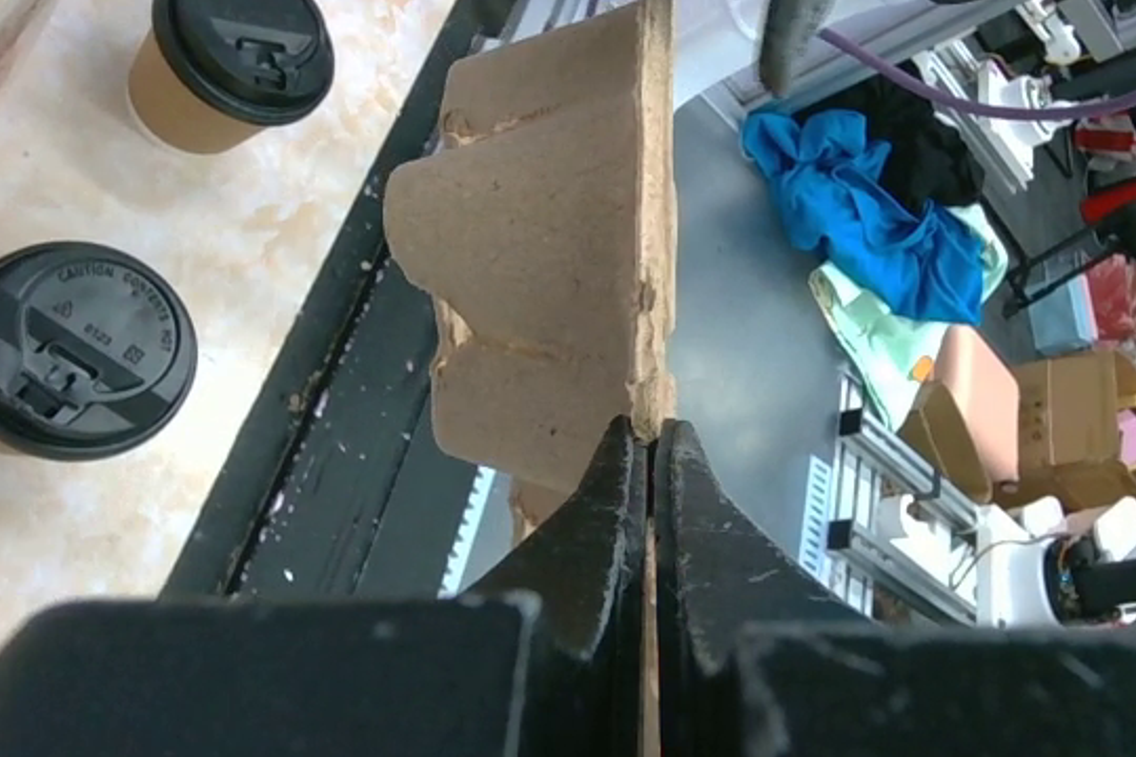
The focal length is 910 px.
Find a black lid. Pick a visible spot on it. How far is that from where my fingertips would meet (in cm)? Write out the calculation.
Where the fingertips would meet: at (654, 444), depth ≈ 14.9 cm
Black lid: at (66, 335), depth ≈ 35.5 cm
Forward = object depth - fingertip depth = 35.5 - 14.9 = 20.6 cm
Right of the fingertips ≈ -23.1 cm
Down from the fingertips ≈ -1.6 cm
Total distance = √(forward² + right² + down²) = √(20.6² + (-23.1)² + (-1.6)²) = 31.0 cm
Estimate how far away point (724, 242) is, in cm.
87.4
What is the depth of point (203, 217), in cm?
51.1
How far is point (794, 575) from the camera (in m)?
0.085
